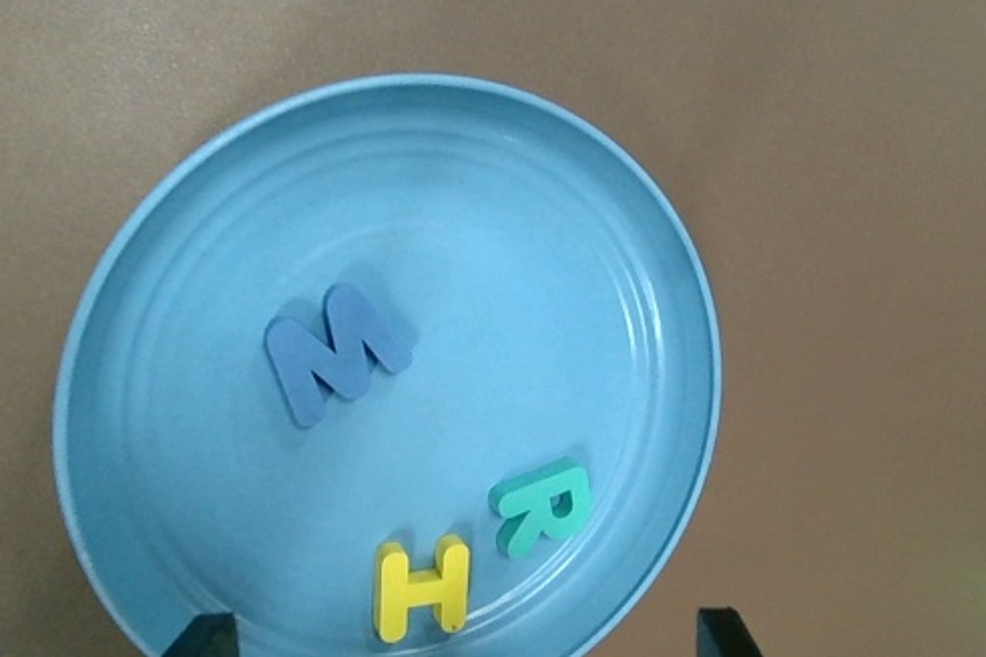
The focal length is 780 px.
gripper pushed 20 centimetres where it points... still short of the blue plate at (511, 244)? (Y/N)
N.
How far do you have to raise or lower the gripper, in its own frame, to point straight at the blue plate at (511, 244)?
7.9 centimetres up.
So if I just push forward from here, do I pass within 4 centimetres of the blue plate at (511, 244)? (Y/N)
N.
